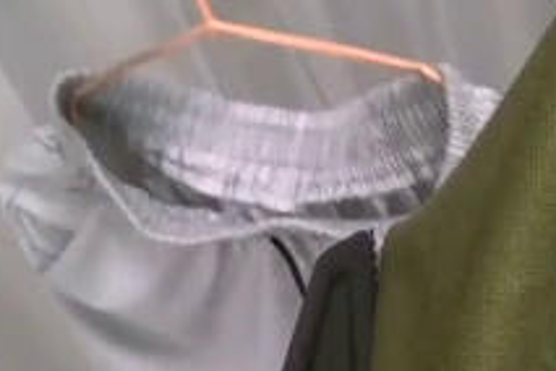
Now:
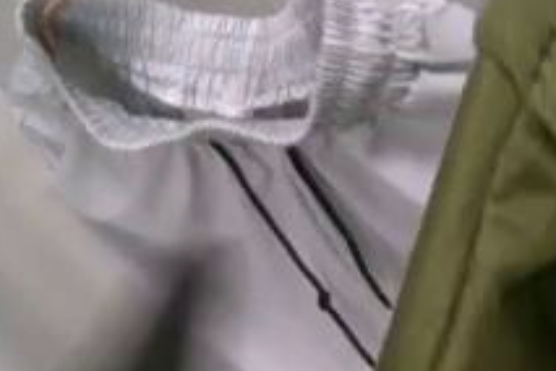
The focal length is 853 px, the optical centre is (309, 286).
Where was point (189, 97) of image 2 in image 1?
[229, 188]
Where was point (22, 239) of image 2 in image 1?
[5, 232]
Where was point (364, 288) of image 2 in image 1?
out of view
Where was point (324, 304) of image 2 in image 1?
out of view
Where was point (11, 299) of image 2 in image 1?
out of view
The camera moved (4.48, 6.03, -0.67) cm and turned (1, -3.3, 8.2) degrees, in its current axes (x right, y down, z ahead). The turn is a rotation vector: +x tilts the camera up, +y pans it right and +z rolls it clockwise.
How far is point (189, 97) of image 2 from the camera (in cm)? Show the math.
Match in image 1: (229, 188)
Lens distortion: small
Without the rotation = (229, 188) rotated by (-1, 3.3, -8.2) degrees = (266, 212)
Disparity in y = 212 - 97 = 115 px
Pixels from centre = 212 - 286 = -74 px
Depth = (focal length * move down - pixels from centre * move ahead) / disparity = (853 * 6.03 - (-74) * (-0.67)) / 115 = (5143.59 - 49.58) / 115 = 5094.01 / 115 = 44.3 cm
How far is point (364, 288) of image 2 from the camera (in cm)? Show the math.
Match in image 1: out of view, so can't triangulate
Depth ≈ 51.1 cm
